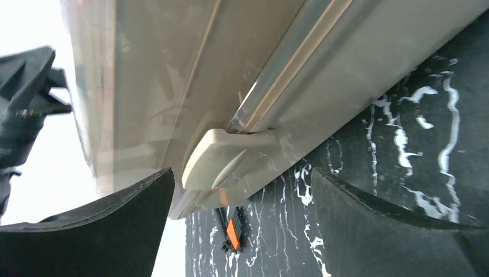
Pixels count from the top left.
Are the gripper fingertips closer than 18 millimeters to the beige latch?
No
